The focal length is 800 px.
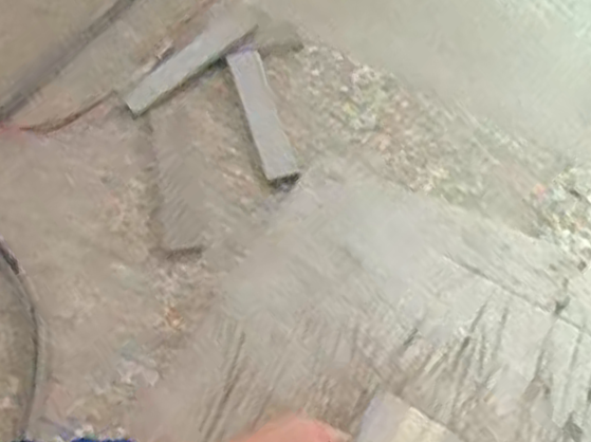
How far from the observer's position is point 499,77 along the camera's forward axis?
29.14 inches

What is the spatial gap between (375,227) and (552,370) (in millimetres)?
164

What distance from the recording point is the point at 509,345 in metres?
0.568

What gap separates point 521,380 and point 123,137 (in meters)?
0.386

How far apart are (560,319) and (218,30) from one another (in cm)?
40.6

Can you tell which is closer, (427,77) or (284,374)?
(284,374)

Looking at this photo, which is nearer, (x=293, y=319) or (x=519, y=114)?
(x=293, y=319)

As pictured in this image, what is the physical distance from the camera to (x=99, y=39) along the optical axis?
0.753m

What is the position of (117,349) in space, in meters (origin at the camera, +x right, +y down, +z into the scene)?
(-0.131, 0.095, 0.586)

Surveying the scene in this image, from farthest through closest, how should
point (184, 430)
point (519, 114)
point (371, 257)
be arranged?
point (519, 114) → point (371, 257) → point (184, 430)

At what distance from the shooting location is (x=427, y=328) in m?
0.574

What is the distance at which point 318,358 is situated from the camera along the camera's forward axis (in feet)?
1.837

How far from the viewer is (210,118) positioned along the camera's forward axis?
27.97 inches

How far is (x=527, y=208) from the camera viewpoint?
25.85 inches

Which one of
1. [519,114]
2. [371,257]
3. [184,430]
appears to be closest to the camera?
[184,430]

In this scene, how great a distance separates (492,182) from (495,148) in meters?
0.038

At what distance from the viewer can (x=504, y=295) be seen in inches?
23.16

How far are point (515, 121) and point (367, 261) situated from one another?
8.28 inches

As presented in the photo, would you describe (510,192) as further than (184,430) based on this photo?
Yes

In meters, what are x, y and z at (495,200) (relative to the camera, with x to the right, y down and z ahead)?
(0.163, -0.017, 0.659)

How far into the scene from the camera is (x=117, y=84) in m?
0.725

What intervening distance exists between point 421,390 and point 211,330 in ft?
0.512

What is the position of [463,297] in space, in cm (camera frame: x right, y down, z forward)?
(12.2, 5.6, 58.8)
